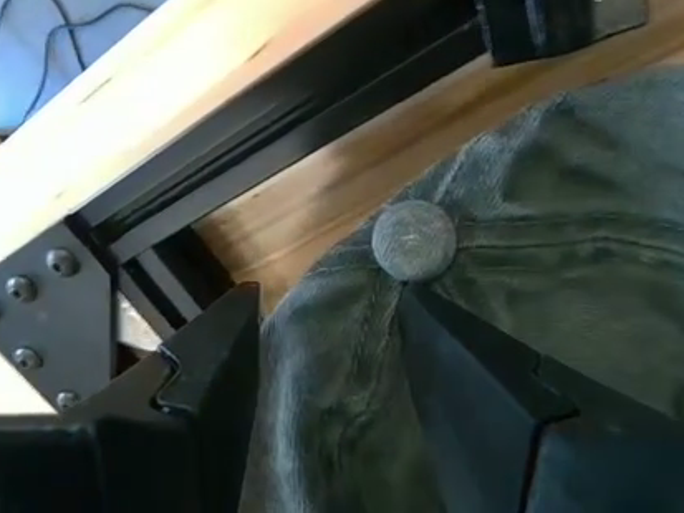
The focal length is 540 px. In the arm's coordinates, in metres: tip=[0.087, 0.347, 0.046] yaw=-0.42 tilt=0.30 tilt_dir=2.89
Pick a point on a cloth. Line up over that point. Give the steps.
Cloth: pixel (626, 242)
Going straight down, the gripper lands at: (343, 313)
Gap right in the image ≈ 0.052 m
Gap up in the image ≈ 0.016 m
Image right, in the arm's axes = (cos(yaw), sin(yaw)) = (cos(-0.42), sin(-0.42)) = (0.913, -0.408)
Image up, in the arm's axes = (-sin(yaw), cos(yaw)) = (0.408, 0.913)
Move = gap right × image right + gap up × image up = 0.052 × (0.913, -0.408) + 0.016 × (0.408, 0.913) = (0.054, -0.007) m
Goal = tip + move = (0.087, 0.347) + (0.054, -0.007) = (0.141, 0.340) m
Length of the move = √(0.054² + (-0.007)²) = 0.054 m
Lined up to begin with (within 0.02 m)? 0.054 ≥ 0.02, so no
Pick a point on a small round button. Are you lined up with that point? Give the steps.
Small round button: pixel (413, 237)
Going straight down, the gripper lands at: (343, 313)
Gap right in the image ≈ 0.012 m
Gap up in the image ≈ 0.016 m
Image right, in the arm's axes = (cos(yaw), sin(yaw)) = (cos(-0.42), sin(-0.42)) = (0.913, -0.408)
Image up, in the arm's axes = (-sin(yaw), cos(yaw)) = (0.408, 0.913)
Move = gap right × image right + gap up × image up = 0.012 × (0.913, -0.408) + 0.016 × (0.408, 0.913) = (0.017, 0.010) m
Goal = tip + move = (0.087, 0.347) + (0.017, 0.010) = (0.104, 0.357) m
Length of the move = √(0.017² + 0.010²) = 0.01972 m
Lined up (within 0.02 m)? 0.01972 < 0.02, so yes
